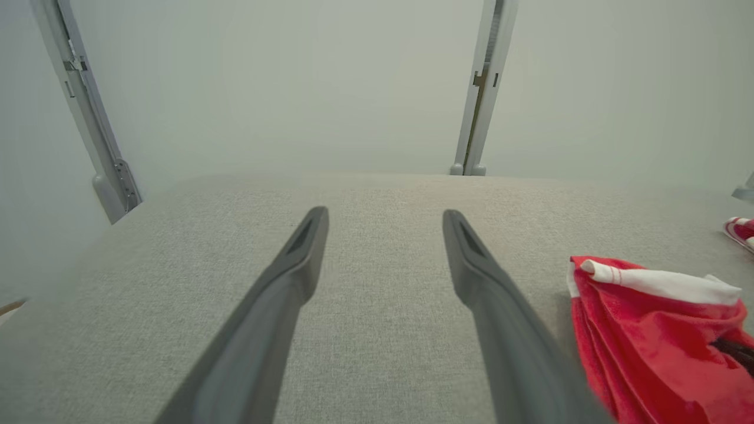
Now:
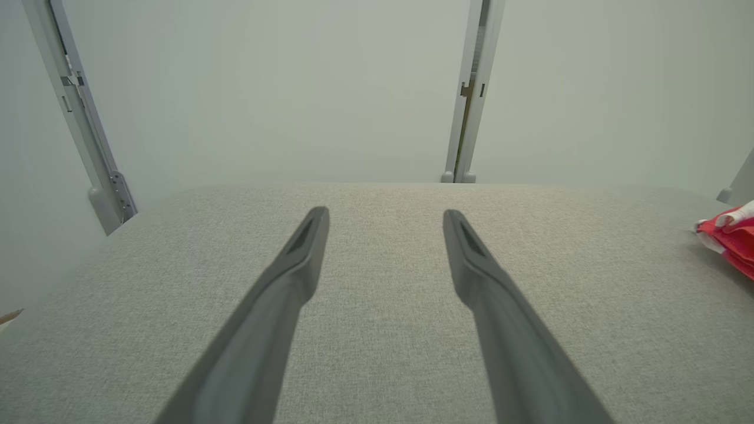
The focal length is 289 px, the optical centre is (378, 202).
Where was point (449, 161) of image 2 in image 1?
[459, 153]
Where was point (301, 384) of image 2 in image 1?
[317, 387]
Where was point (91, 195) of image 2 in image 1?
[94, 183]
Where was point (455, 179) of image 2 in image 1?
[464, 171]
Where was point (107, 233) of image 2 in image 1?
[111, 222]
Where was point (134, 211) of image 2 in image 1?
[139, 199]
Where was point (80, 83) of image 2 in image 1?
[83, 68]
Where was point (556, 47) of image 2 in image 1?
[574, 37]
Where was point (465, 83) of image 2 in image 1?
[478, 73]
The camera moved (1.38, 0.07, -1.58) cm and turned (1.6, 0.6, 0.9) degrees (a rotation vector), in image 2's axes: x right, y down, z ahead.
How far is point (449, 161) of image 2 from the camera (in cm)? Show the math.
Same point in image 1: (459, 153)
Lens distortion: small
Without the rotation = (459, 153) rotated by (-1.6, -0.6, -0.9) degrees = (455, 160)
Parallax in x = 455 - 449 = 6 px, too small to triangulate
Depth by eye ≈ 88.7 cm
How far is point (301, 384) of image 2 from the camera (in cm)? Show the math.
Same point in image 1: (317, 387)
Lens distortion: small
Without the rotation = (317, 387) rotated by (-1.6, -0.6, -0.9) degrees = (316, 400)
Parallax in y = 400 - 384 = 16 px
Pixels from centre = 400 - 202 = 198 px
Depth = (focal length * move down - pixels from centre * move ahead) / parallax = (289 * 0.07 - 198 * (-1.58)) / 16 = (20.23 - (-312.84)) / 16 = 333.07 / 16 = 20.8 cm
